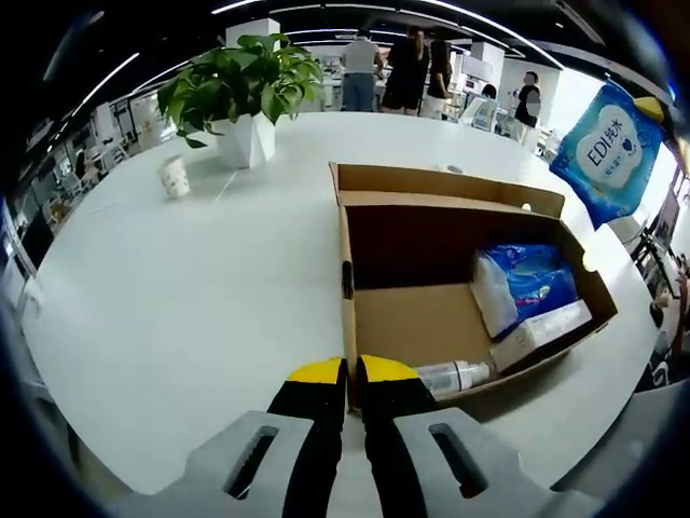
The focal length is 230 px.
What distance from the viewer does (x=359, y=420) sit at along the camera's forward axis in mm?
152

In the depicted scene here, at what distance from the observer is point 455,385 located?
0.474 feet

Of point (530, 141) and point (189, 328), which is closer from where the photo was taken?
point (189, 328)

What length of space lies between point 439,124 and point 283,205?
830 mm

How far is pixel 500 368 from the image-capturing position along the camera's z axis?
0.161 metres

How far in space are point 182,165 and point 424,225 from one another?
1.577 ft

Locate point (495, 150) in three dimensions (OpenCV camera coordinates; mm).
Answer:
(529, -393, 655)

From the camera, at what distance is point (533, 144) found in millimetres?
2526

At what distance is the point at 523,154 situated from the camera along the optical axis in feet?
2.285

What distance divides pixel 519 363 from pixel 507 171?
23.48 inches

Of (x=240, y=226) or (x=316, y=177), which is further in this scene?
(x=316, y=177)

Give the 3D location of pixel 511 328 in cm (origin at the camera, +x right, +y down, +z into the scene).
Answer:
(15.2, 6.9, 17.1)

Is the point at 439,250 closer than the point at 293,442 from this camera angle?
No

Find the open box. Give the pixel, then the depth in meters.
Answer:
[453, 286], 0.243 meters

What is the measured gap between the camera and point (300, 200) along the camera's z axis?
36.1 centimetres

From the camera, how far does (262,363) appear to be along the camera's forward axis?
0.604 feet

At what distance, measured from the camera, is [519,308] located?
0.167 metres

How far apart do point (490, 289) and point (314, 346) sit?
0.185 meters
